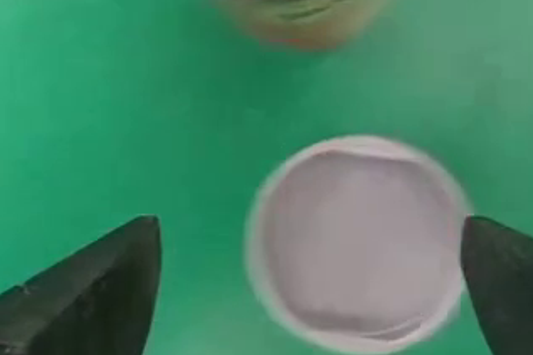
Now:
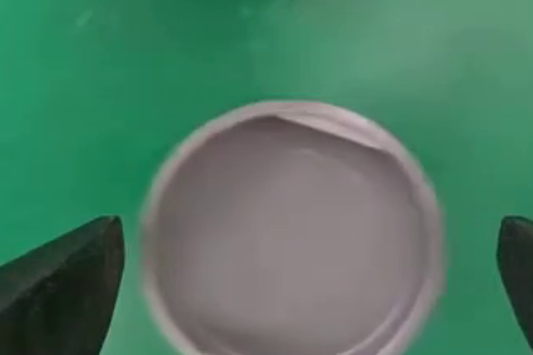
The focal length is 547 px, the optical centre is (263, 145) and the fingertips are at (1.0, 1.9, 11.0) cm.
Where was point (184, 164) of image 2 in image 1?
[273, 195]
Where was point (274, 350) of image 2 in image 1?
[364, 324]
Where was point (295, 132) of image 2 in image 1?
[348, 159]
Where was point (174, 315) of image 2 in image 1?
[291, 307]
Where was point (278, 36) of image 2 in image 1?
[325, 88]
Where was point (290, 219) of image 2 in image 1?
[354, 221]
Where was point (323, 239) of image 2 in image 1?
[381, 232]
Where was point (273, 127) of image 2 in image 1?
[331, 158]
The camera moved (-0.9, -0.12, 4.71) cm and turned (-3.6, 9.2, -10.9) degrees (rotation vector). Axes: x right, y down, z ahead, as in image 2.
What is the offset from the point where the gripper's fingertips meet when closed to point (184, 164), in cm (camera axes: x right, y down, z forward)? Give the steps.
In image 1: (273, 195)
Lens distortion: small
With the camera's turn undone = (273, 195) rotated by (3.6, -9.2, 10.9) degrees = (179, 154)
Parallax in y = 154 - 164 = -10 px
Pixels from centre = 154 - 145 = 9 px
Depth = (focal length * move down - pixels from centre * move ahead) / parallax = (547 * (-0.12) - 9 * 4.71) / (-10) = (-65.64 - 42.39) / (-10) = -108.03 / (-10) = 10.8 cm
Right of the camera = (x - centre x) * depth / focal length = (184 - 263) * 10.8 / 547 = -1.6 cm
Down from the camera = (y - centre y) * depth / focal length = (164 - 145) * 10.8 / 547 = 0.4 cm
From the fingertips = (right, down, depth) - fingertips = (-1.6, 0.4, 10.8) - (1.0, 1.9, 11.0) = (-2.6, -1.5, -0.2) cm
Between the fingers? maybe
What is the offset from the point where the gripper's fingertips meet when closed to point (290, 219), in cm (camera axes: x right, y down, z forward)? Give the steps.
In image 1: (354, 221)
Lens distortion: small
With the camera's turn undone = (354, 221) rotated by (3.6, -9.2, 10.9) degrees = (253, 193)
Parallax in x = 253 - 290 = -37 px
Pixels from centre = 253 - 263 = -10 px
Depth = (focal length * move right - pixels from centre * move ahead) / parallax = (547 * (-0.9) - (-10) * 4.71) / (-37) = (-492.3 - (-47.1)) / (-37) = -445.2 / (-37) = 12.0 cm
Right of the camera = (x - centre x) * depth / focal length = (290 - 263) * 12.0 / 547 = 0.6 cm
Down from the camera = (y - centre y) * depth / focal length = (219 - 145) * 12.0 / 547 = 1.6 cm
From the fingertips = (right, down, depth) - fingertips = (0.6, 1.6, 12.0) - (1.0, 1.9, 11.0) = (-0.4, -0.3, 1.0) cm
Between the fingers? maybe
